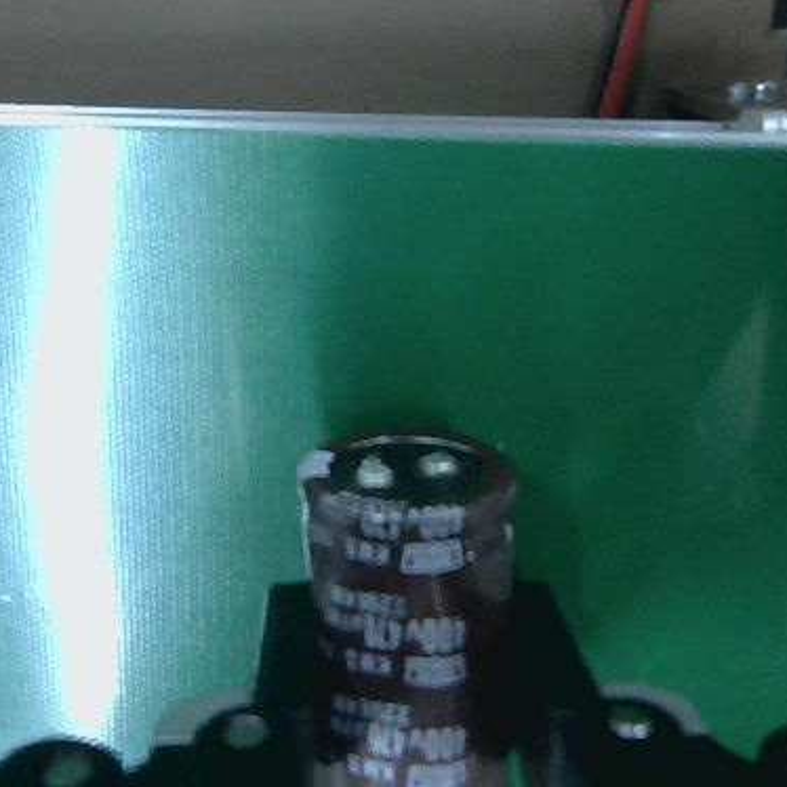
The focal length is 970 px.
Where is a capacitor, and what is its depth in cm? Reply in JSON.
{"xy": [407, 514], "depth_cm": 13.0}
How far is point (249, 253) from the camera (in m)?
0.150
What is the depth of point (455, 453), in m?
0.144
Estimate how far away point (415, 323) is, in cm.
15.0
